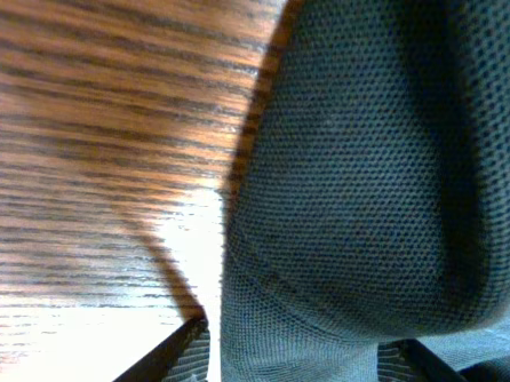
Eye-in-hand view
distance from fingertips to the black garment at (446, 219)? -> 5.2 centimeters
